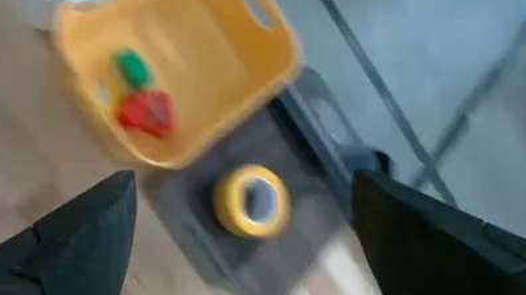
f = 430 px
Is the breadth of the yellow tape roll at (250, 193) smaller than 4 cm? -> no
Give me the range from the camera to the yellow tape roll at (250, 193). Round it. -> 38 cm
